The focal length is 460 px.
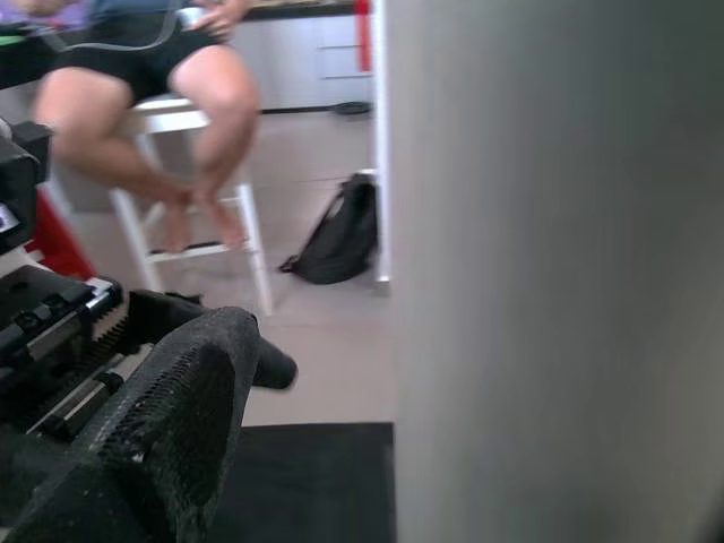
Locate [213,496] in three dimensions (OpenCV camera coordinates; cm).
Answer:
(-2.4, 3.6, 7.2)

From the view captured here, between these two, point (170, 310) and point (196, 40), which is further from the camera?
point (196, 40)

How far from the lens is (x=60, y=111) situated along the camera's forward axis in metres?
0.892

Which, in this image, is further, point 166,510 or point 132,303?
point 132,303

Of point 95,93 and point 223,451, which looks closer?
point 223,451

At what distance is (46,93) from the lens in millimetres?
899

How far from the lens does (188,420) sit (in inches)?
2.62

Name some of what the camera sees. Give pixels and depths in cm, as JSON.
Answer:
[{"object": "person", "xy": [170, 80], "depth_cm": 98.6}]

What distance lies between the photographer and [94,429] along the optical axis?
0.201 ft

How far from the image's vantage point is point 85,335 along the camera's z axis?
0.580ft

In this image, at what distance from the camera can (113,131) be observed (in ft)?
3.140

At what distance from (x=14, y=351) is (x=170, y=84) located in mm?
989

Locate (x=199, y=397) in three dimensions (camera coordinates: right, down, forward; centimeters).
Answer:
(-2.5, 2.0, 7.0)

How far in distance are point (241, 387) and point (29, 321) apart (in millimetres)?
115

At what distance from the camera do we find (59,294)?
0.171 metres

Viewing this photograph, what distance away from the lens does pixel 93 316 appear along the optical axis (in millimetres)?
181

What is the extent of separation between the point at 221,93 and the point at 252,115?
0.077 m

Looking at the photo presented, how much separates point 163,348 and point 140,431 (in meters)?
0.017
